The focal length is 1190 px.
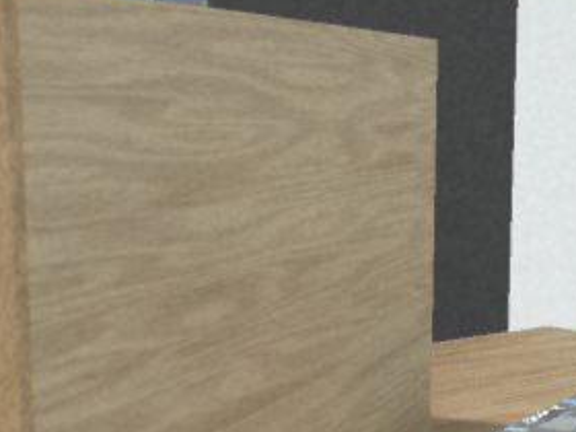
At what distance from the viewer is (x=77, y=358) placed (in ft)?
1.417

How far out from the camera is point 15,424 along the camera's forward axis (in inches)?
15.94

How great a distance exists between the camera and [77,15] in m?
0.429

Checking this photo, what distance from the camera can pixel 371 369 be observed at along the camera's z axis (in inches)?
29.63
